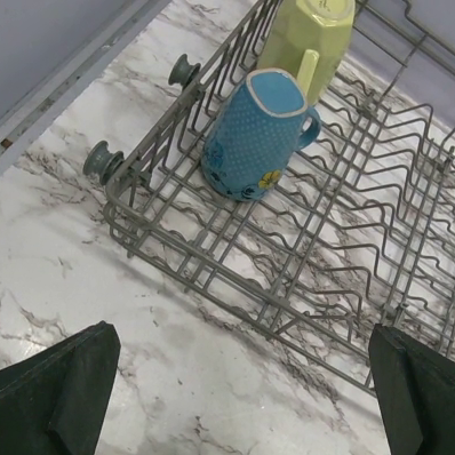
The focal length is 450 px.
<question>How far should the jaws open to grab the blue mug at x=253, y=140? Use centimetres.</question>
<answer>7.1</answer>
<question>Report the longest visible dimension of the blue mug at x=253, y=140. Use centimetres.</question>
<answer>12.0</answer>
<question>Could you check which is nearer to the camera, the yellow mug at x=309, y=39 or the dish rack at x=402, y=223?</question>
<answer>yellow mug</answer>
